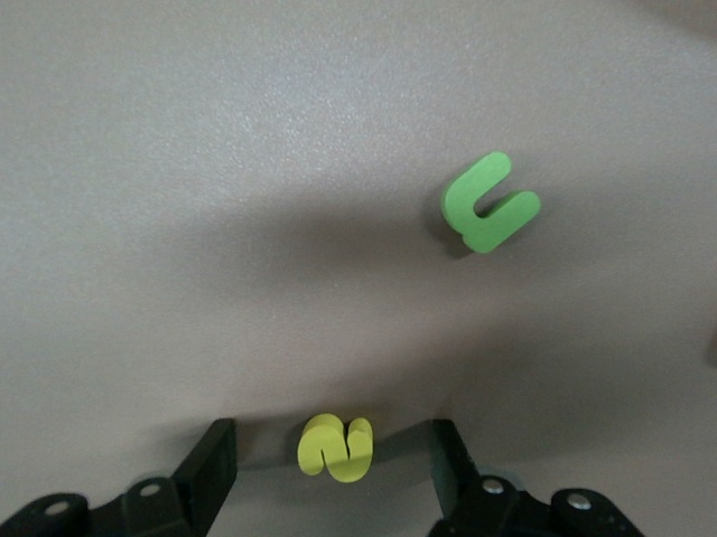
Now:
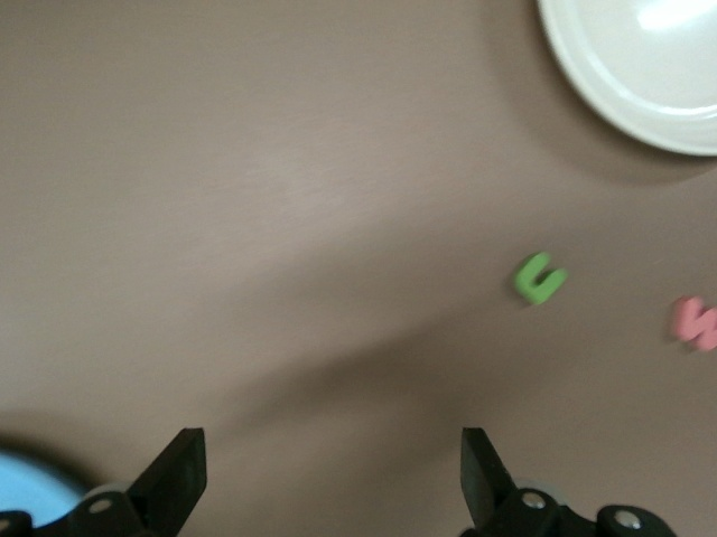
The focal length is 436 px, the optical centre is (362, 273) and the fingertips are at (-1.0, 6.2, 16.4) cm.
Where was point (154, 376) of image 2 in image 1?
out of view
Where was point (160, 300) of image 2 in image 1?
out of view
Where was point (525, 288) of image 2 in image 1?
[462, 220]
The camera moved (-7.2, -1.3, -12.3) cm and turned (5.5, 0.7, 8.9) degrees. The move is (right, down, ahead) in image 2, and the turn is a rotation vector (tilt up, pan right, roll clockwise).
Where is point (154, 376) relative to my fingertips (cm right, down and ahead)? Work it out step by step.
Same point in image 1: out of view, so can't triangulate
Depth ≈ 25.6 cm
Right of the camera = (x - centre x) * depth / focal length = (154 - 362) * 25.6 / 436 = -12.2 cm
Down from the camera = (y - centre y) * depth / focal length = (376 - 273) * 25.6 / 436 = 6.0 cm
Offset = (right, down, depth) - fingertips = (-12.2, 6.0, 25.6) - (-1.0, 6.2, 16.4) = (-11.2, -0.2, 9.2) cm
Between the fingers? no
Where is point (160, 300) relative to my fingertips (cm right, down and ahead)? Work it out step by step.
Same point in image 1: out of view, so can't triangulate
Depth ≈ 25.2 cm
Right of the camera = (x - centre x) * depth / focal length = (160 - 362) * 25.2 / 436 = -11.7 cm
Down from the camera = (y - centre y) * depth / focal length = (300 - 273) * 25.2 / 436 = 1.6 cm
Offset = (right, down, depth) - fingertips = (-11.7, 1.6, 25.2) - (-1.0, 6.2, 16.4) = (-10.7, -4.6, 8.8) cm
Between the fingers? no
